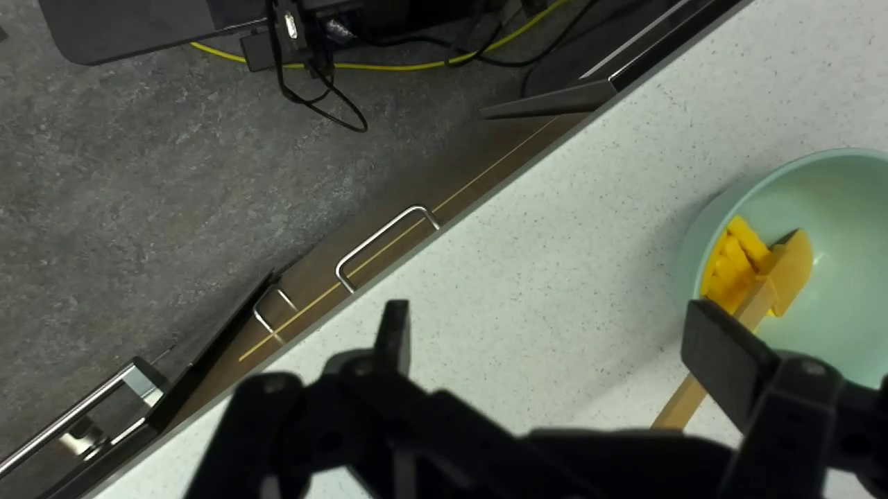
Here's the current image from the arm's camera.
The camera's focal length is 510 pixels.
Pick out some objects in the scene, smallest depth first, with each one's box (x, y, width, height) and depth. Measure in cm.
- light green bowl: [676, 148, 212, 239], 35.2 cm
- wooden spatula: [652, 229, 160, 200], 35.5 cm
- yellow food piece: [727, 216, 42, 52], 36.9 cm
- yellow food piece: [714, 254, 26, 36], 37.2 cm
- yellow food piece: [722, 236, 33, 48], 37.2 cm

